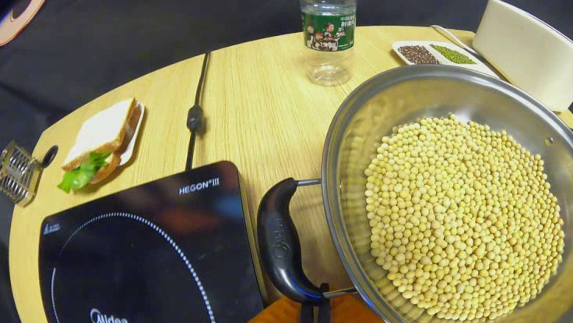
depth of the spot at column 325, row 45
~25.5cm
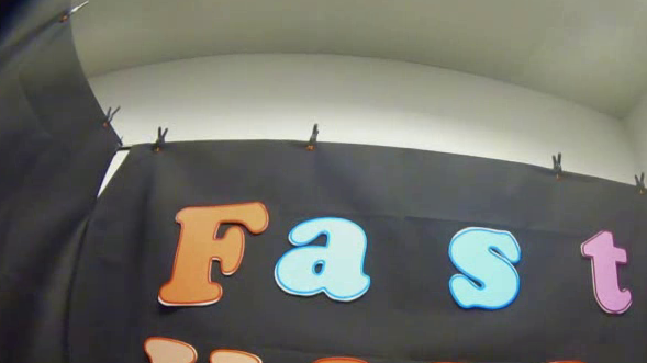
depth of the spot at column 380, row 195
~94.7cm
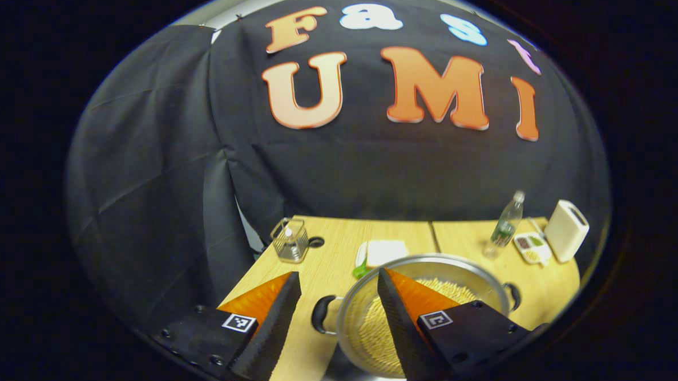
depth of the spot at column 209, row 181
~56.1cm
